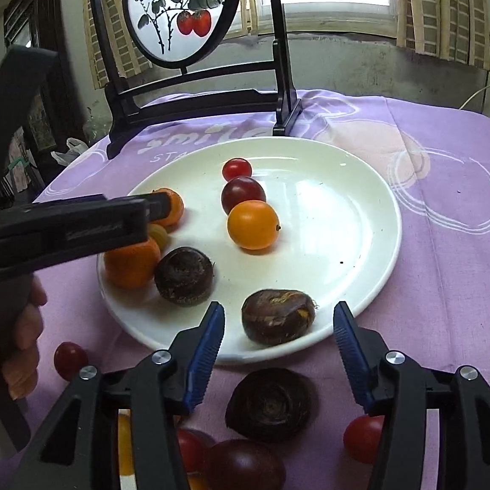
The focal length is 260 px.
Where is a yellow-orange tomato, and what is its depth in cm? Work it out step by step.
Location: (253, 227)
Edges: (227, 225), (279, 225)
Size in pixels = 279 - 227 = 52 px
Physical size: about 3.9 cm
Distance = focal length * physical size / size in pixels = 260 * 3.9 / 52 = 19.5 cm
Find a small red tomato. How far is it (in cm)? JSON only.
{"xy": [364, 431], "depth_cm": 9.9}
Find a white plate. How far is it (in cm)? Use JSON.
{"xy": [336, 250], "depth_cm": 19.9}
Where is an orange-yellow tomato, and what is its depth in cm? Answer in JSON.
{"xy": [131, 265], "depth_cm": 16.2}
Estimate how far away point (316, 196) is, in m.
0.244
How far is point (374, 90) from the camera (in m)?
0.828
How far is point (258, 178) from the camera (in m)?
0.274
